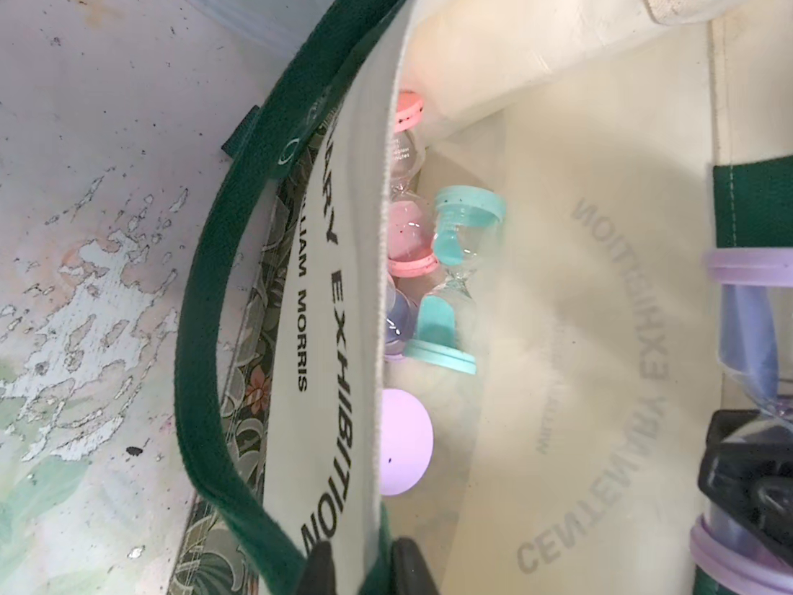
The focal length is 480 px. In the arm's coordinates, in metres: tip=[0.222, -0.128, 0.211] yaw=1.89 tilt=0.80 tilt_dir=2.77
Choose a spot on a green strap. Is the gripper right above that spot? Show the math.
Green strap: pixel (771, 196)
Spot straight below the gripper: (166, 394)
Error right in the image: about 0.175 m
Error up in the image: about 0.080 m
Image right, in the arm's axes = (cos(yaw), sin(yaw)) = (cos(1.89), sin(1.89)) = (-0.314, 0.949)
Image up, in the arm's axes = (-sin(yaw), cos(yaw)) = (-0.949, -0.314)
Move = error right * image right + error up * image up = 0.175 * (-0.314, 0.949) + 0.080 * (-0.949, -0.314) = (-0.131, 0.141) m
New position = tip + move = (0.222, -0.128) + (-0.131, 0.141) = (0.091, 0.013) m
Distance to move = sqrt((-0.131)^2 + 0.141^2) = 0.192 m
Lined up (within 0.02 m)? 0.192 >= 0.02, so no
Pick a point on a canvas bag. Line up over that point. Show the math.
Canvas bag: pixel (592, 46)
Spot straight below the gripper: (166, 394)
Error right in the image: about 0.119 m
Error up in the image: about 0.138 m
Image right, in the arm's axes = (cos(yaw), sin(yaw)) = (cos(1.89), sin(1.89)) = (-0.314, 0.949)
Image up, in the arm's axes = (-sin(yaw), cos(yaw)) = (-0.949, -0.314)
Move = error right * image right + error up * image up = 0.119 * (-0.314, 0.949) + 0.138 * (-0.949, -0.314) = (-0.168, 0.070) m
New position = tip + move = (0.222, -0.128) + (-0.168, 0.070) = (0.054, -0.058) m
Distance to move = sqrt((-0.168)^2 + 0.070^2) = 0.182 m
Lined up already (within 0.02 m)? 0.182 >= 0.02, so no
